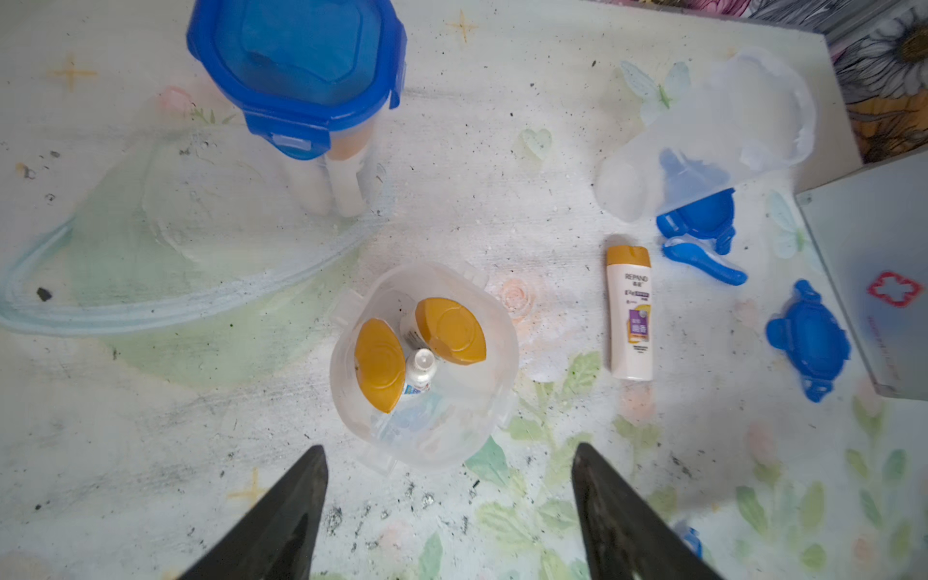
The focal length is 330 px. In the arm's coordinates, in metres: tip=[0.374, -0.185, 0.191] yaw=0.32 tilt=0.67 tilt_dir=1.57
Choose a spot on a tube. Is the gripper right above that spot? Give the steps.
Tube: pixel (421, 367)
Spot straight below the gripper: (401, 382)
Gap right in the picture: about 0.001 m
Gap up in the picture: about 0.020 m
Picture right, in the arm's axes = (cos(yaw), sin(yaw)) = (cos(0.32), sin(0.32)) = (0.949, 0.315)
Picture up, in the arm's axes = (-sin(yaw), cos(yaw)) = (-0.315, 0.949)
Move = gap right * picture right + gap up * picture up = 0.001 * (0.949, 0.315) + 0.020 * (-0.315, 0.949) = (-0.005, 0.019) m
Goal = tip + move = (0.374, -0.185) + (-0.005, 0.019) = (0.369, -0.166) m
Distance to move = sqrt((-0.005)^2 + 0.019^2) = 0.01965 m
Lined up (within 0.02 m)? 0.01965 < 0.02, so yes
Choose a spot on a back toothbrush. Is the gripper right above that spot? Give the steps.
Back toothbrush: pixel (703, 258)
Spot straight below the gripper: (401, 382)
Gap right in the picture: about 0.316 m
Gap up in the picture: about 0.110 m
Picture right, in the arm's axes = (cos(yaw), sin(yaw)) = (cos(0.32), sin(0.32)) = (0.949, 0.315)
Picture up, in the arm's axes = (-sin(yaw), cos(yaw)) = (-0.315, 0.949)
Move = gap right * picture right + gap up * picture up = 0.316 * (0.949, 0.315) + 0.110 * (-0.315, 0.949) = (0.265, 0.204) m
Goal = tip + move = (0.374, -0.185) + (0.265, 0.204) = (0.639, 0.019) m
Distance to move = sqrt(0.265^2 + 0.204^2) = 0.334 m
Lined up (within 0.02 m)? 0.334 >= 0.02, so no
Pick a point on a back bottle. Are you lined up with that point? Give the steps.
Back bottle: pixel (630, 313)
Spot straight below the gripper: (401, 382)
Gap right in the picture: about 0.206 m
Gap up in the picture: about 0.053 m
Picture right, in the arm's axes = (cos(yaw), sin(yaw)) = (cos(0.32), sin(0.32)) = (0.949, 0.315)
Picture up, in the arm's axes = (-sin(yaw), cos(yaw)) = (-0.315, 0.949)
Move = gap right * picture right + gap up * picture up = 0.206 * (0.949, 0.315) + 0.053 * (-0.315, 0.949) = (0.179, 0.115) m
Goal = tip + move = (0.374, -0.185) + (0.179, 0.115) = (0.553, -0.070) m
Distance to move = sqrt(0.179^2 + 0.115^2) = 0.213 m
Lined up (within 0.02 m)? 0.213 >= 0.02, so no
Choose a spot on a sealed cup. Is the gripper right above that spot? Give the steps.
Sealed cup: pixel (301, 74)
Spot straight below the gripper: (401, 382)
Gap right in the picture: about -0.057 m
Gap up in the picture: about 0.137 m
Picture right, in the arm's axes = (cos(yaw), sin(yaw)) = (cos(0.32), sin(0.32)) = (0.949, 0.315)
Picture up, in the arm's axes = (-sin(yaw), cos(yaw)) = (-0.315, 0.949)
Move = gap right * picture right + gap up * picture up = -0.057 * (0.949, 0.315) + 0.137 * (-0.315, 0.949) = (-0.097, 0.112) m
Goal = tip + move = (0.374, -0.185) + (-0.097, 0.112) = (0.277, -0.073) m
Distance to move = sqrt((-0.097)^2 + 0.112^2) = 0.148 m
Lined up (within 0.02 m)? 0.148 >= 0.02, so no
